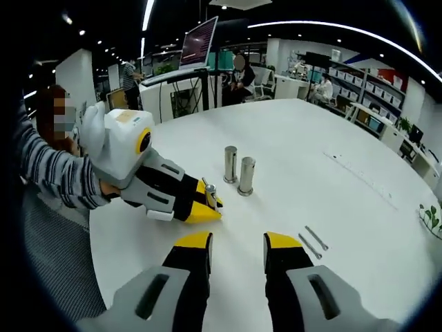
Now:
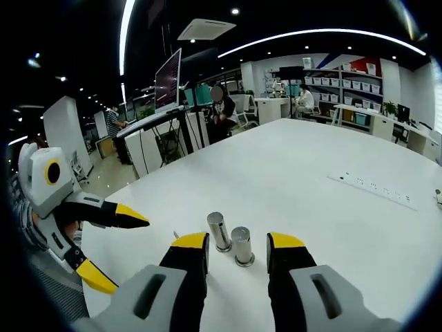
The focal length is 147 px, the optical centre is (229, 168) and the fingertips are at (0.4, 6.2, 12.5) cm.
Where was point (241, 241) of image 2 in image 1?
[247, 165]
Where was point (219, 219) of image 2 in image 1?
[233, 151]
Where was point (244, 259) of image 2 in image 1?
[245, 188]
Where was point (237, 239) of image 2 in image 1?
[244, 164]
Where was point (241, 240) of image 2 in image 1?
[247, 164]
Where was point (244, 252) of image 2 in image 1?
[246, 182]
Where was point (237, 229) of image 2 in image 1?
[246, 158]
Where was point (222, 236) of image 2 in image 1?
[232, 167]
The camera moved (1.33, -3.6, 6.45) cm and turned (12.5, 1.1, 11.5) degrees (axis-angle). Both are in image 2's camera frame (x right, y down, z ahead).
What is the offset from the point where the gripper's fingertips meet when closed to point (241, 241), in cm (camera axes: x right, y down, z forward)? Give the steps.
Match in image 1: (247, 165)
Lens distortion: too large to triangulate
Depth by eye ≈ 13.2 cm
Right of the camera ≈ 1.2 cm
Down from the camera ≈ 7.2 cm
Offset = (right, down, depth) - fingertips = (1.2, 7.2, 13.2) - (0.4, 6.2, 12.5) = (0.8, 1.0, 0.7) cm
Would closing now pinch that exact spot? maybe
